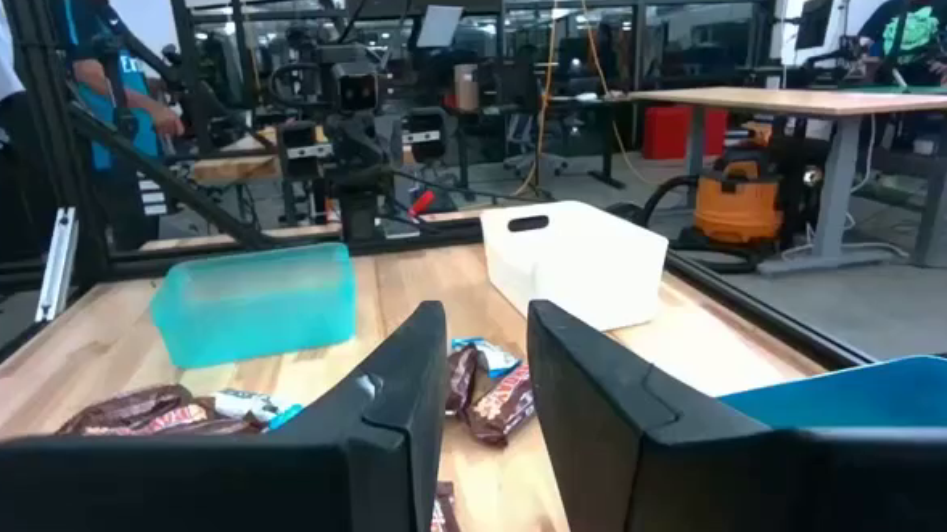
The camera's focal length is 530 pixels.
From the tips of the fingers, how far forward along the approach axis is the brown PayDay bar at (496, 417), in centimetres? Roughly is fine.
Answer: The brown PayDay bar at (496, 417) lies ahead of the gripper tips, along the gripper axis, by 20 centimetres.
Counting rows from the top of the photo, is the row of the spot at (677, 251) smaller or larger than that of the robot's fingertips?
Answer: The row number is smaller for the spot at (677, 251).
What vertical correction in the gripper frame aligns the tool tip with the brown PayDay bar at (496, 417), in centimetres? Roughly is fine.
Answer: The up/down offset of the brown PayDay bar at (496, 417) from the tool axis, in gripper coordinates, is 19 centimetres down.
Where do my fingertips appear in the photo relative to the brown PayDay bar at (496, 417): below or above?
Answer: In the photo, the fingertips are above the brown PayDay bar at (496, 417).
